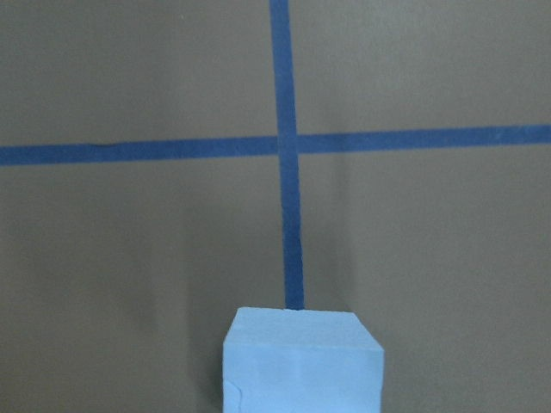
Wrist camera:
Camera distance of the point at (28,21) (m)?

0.212 meters

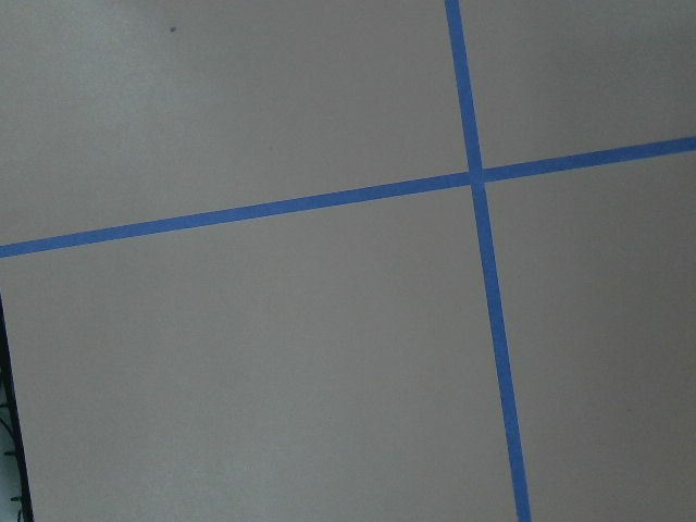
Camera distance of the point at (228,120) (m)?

0.401 meters

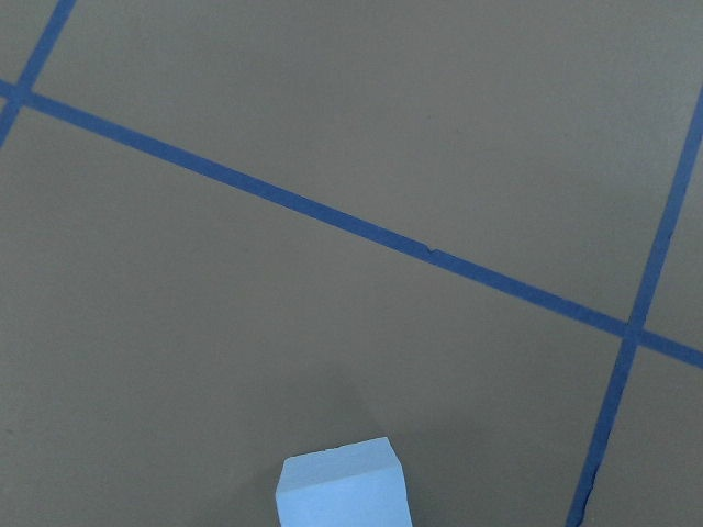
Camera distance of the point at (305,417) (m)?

0.302 meters

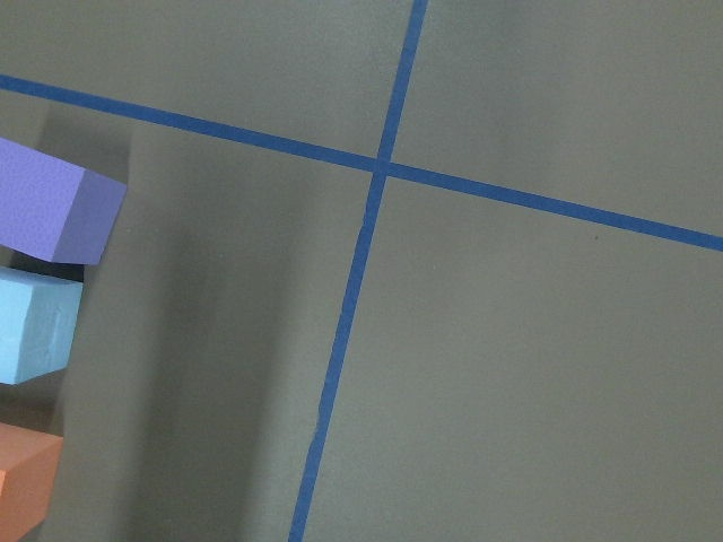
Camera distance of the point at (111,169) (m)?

0.372 meters

